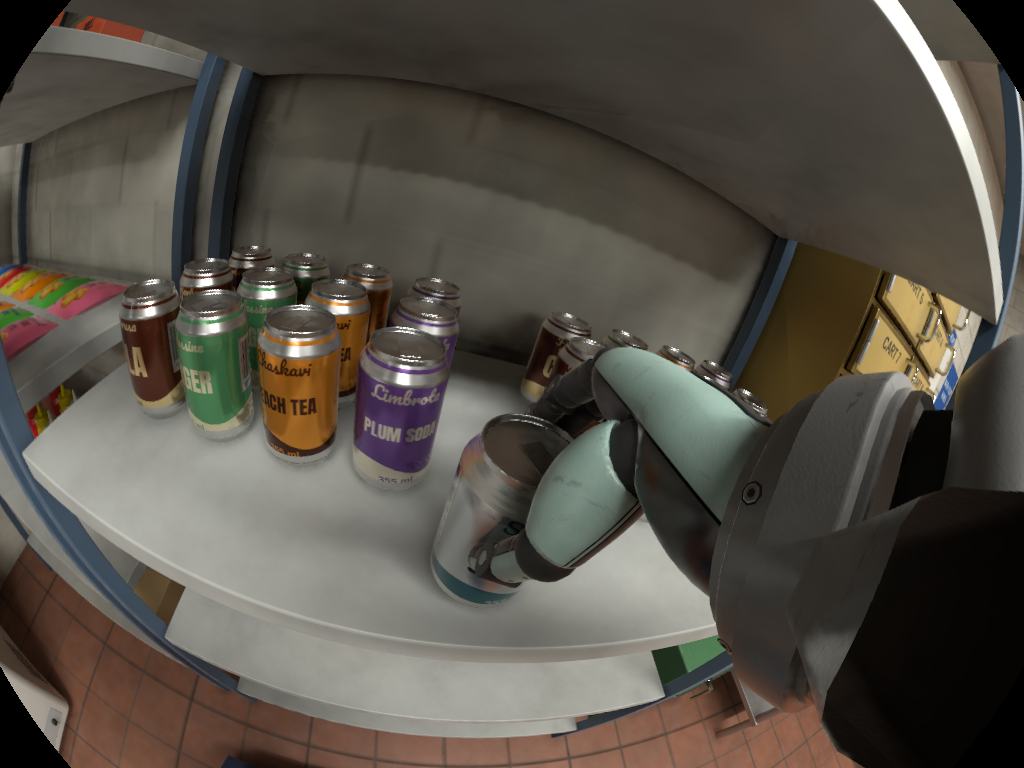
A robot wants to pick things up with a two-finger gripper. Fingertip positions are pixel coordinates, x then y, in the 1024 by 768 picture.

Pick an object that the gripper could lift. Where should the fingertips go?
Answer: [[344, 373], [459, 391]]

